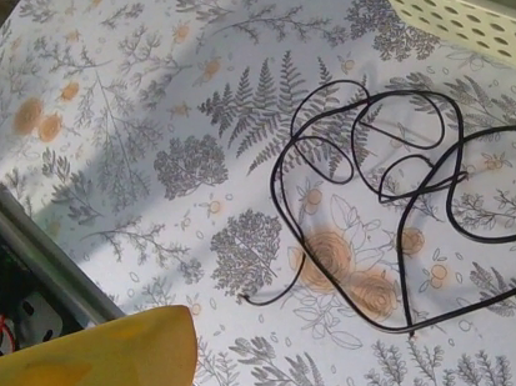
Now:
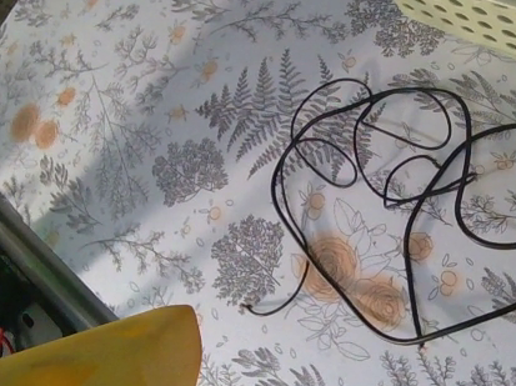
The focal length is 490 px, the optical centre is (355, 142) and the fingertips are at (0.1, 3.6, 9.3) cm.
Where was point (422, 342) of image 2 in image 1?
[412, 331]
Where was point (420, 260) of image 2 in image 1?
[412, 254]
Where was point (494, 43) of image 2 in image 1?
[486, 49]
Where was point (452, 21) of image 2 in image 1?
[448, 28]
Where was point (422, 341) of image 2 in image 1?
[413, 330]
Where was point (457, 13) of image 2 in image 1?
[453, 20]
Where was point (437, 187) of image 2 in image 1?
[429, 185]
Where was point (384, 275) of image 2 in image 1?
[377, 268]
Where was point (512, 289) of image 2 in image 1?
[499, 282]
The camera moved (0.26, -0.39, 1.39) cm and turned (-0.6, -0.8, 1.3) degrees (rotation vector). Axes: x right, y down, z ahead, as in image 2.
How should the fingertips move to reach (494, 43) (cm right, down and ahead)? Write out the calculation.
In image 1: (486, 49)
Lens distortion: small
Without the rotation = (486, 49) rotated by (0.6, 0.8, -1.3) degrees = (491, 40)
Shift in x = 491 - 494 = -3 px, too small to triangulate
Depth ≈ 28.5 cm
Right of the camera = (x - centre x) * depth / focal length = (494 - 355) * 28.5 / 490 = 8.1 cm
Down from the camera = (y - centre y) * depth / focal length = (43 - 142) * 28.5 / 490 = -5.8 cm
Offset = (right, down, depth) - fingertips = (8.1, -5.8, 28.5) - (0.1, 3.6, 9.3) = (8.0, -9.4, 19.2) cm
Would the fingertips close on that exact spot? no
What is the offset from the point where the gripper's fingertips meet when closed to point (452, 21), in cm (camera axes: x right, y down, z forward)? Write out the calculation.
In image 1: (448, 28)
Lens distortion: small
Without the rotation = (448, 28) rotated by (0.6, 0.8, -1.3) degrees = (453, 20)
Shift in x = 453 - 452 = 1 px, too small to triangulate
Depth ≈ 29.1 cm
Right of the camera = (x - centre x) * depth / focal length = (452 - 355) * 29.1 / 490 = 5.8 cm
Down from the camera = (y - centre y) * depth / focal length = (21 - 142) * 29.1 / 490 = -7.2 cm
Offset = (right, down, depth) - fingertips = (5.8, -7.2, 29.1) - (0.1, 3.6, 9.3) = (5.7, -10.8, 19.8) cm
Would the fingertips close on that exact spot? no
